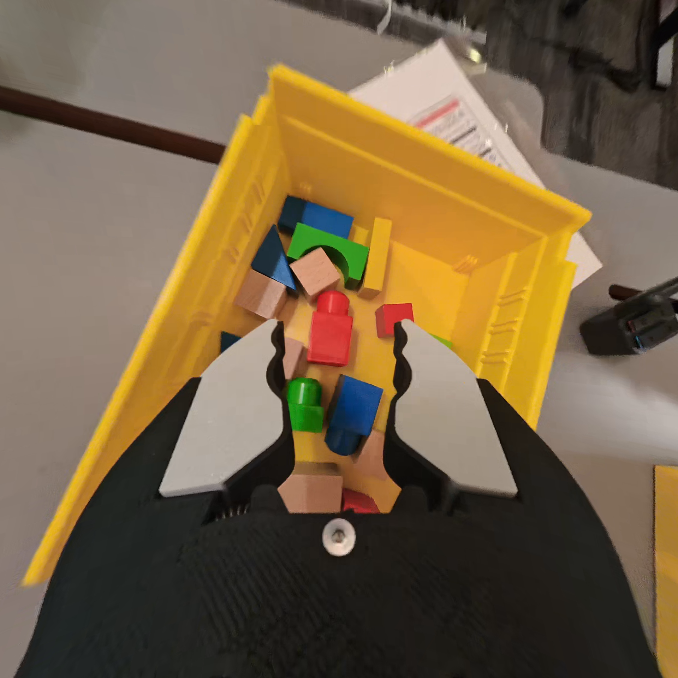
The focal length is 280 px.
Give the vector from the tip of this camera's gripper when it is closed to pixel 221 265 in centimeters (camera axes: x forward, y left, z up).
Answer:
(2.9, 7.2, 3.8)

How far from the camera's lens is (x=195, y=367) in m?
0.191

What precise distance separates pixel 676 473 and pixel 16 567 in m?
0.646

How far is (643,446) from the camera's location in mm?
362

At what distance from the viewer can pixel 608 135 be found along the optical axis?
1.243 meters

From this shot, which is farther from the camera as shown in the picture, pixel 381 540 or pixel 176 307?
pixel 176 307

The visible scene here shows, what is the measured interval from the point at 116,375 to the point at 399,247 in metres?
0.262

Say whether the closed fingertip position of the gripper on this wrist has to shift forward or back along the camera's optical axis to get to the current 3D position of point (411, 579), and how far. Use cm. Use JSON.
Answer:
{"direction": "back", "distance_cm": 10.0}

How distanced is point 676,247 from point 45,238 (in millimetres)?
729

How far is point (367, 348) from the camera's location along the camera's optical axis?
0.252 m

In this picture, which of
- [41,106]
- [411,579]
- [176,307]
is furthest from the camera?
[41,106]

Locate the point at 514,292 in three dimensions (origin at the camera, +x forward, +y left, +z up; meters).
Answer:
(0.204, -0.126, 0.034)

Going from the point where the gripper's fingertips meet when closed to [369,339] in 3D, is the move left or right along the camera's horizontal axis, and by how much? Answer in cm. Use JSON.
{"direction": "right", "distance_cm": 2.7}

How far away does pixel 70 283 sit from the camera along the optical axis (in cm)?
22.8

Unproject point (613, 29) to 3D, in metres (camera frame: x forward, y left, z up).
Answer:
(1.299, -1.253, 1.412)

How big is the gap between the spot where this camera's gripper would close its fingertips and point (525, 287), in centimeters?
14.1

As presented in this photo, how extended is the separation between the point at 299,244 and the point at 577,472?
1.372ft

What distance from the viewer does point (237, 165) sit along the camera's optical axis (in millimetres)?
155

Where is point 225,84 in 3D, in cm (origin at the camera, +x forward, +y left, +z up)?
(26.0, 10.4, 23.2)

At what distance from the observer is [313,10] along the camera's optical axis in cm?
109.6

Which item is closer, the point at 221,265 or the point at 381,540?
the point at 381,540

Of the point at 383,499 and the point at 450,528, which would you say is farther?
the point at 383,499

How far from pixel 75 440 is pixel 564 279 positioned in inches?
14.17

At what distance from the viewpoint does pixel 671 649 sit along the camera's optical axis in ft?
1.060

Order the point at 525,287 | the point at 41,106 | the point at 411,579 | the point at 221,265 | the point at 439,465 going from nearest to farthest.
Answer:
the point at 411,579
the point at 439,465
the point at 221,265
the point at 525,287
the point at 41,106

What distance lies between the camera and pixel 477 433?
7.3cm

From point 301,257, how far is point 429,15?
5.344ft
